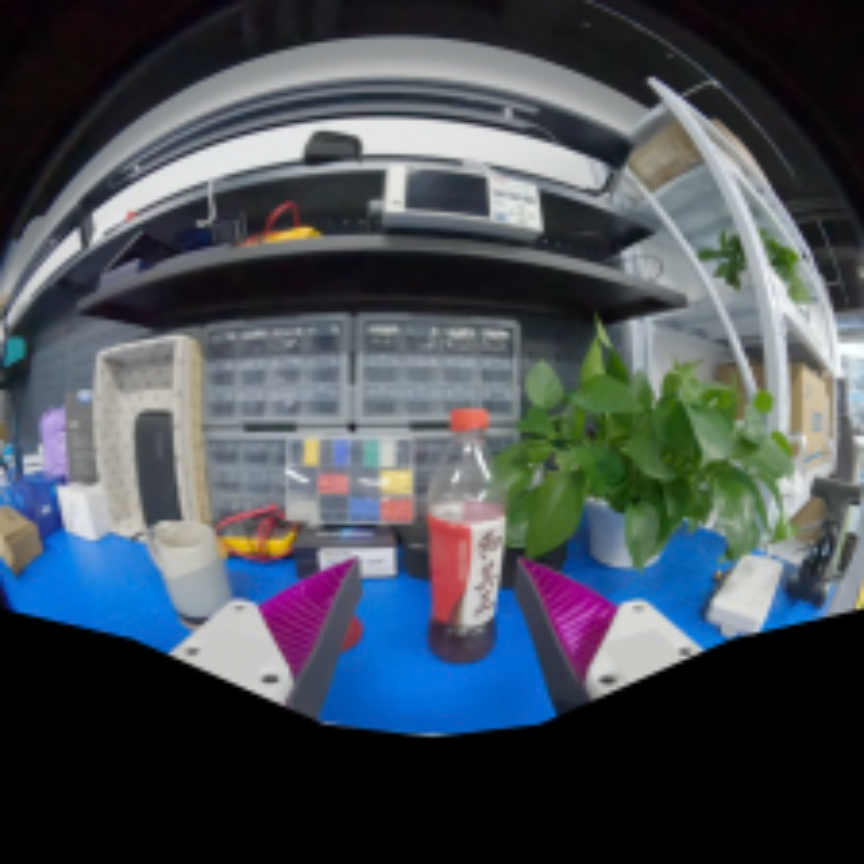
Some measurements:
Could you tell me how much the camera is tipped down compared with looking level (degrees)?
5
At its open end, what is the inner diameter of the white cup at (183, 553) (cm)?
7.0
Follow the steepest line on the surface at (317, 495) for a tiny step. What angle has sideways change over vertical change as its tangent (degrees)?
13
